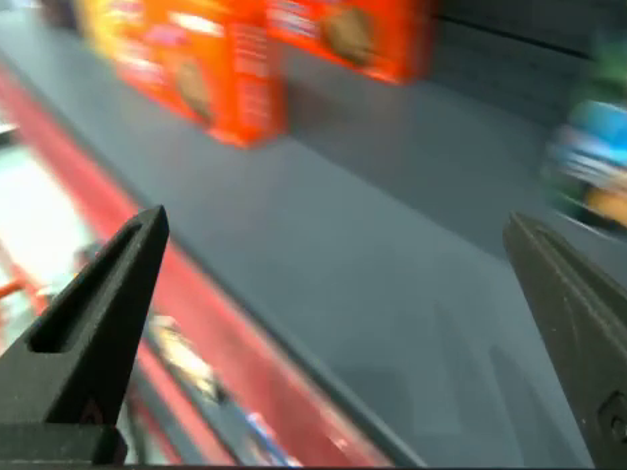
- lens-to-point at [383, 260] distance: 26.9 centimetres.
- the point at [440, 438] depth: 19.6 centimetres.
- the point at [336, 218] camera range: 29.6 centimetres.
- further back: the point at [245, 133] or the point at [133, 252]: The point at [245, 133].
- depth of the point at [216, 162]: 33.9 centimetres.
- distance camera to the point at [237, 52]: 29.9 centimetres.
